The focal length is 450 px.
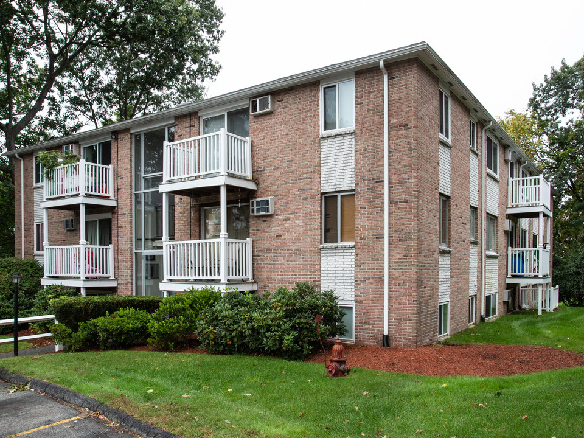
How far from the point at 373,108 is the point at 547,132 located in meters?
25.4

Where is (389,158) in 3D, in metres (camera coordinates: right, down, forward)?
(2.18, -1.36, 10.28)

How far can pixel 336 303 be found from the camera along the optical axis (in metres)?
9.70

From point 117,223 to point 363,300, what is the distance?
9.51 meters

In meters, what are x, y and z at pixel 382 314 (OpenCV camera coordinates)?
(1.99, 2.11, 10.06)

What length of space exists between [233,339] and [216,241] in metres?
2.99

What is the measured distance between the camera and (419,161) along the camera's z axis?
10154mm

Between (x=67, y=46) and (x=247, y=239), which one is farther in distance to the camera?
(x=67, y=46)

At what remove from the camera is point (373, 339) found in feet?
33.3

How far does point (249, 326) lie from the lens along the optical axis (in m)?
8.93

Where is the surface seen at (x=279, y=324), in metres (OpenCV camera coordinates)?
(-0.25, 2.06, 8.87)

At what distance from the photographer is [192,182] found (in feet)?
39.1

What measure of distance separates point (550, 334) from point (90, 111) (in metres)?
26.6

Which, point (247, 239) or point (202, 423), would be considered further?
point (247, 239)

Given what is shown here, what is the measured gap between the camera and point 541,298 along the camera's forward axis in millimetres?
16714

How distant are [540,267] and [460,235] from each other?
5.66 meters

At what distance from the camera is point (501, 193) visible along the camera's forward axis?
57.2 feet

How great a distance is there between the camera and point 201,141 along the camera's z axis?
475 inches

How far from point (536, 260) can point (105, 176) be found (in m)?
16.1

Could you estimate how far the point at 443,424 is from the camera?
5.02m

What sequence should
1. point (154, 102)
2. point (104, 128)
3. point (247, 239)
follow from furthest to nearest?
point (154, 102) > point (104, 128) > point (247, 239)

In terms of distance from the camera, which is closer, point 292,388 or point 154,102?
point 292,388

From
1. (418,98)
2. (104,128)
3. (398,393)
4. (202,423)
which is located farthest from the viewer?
(104,128)
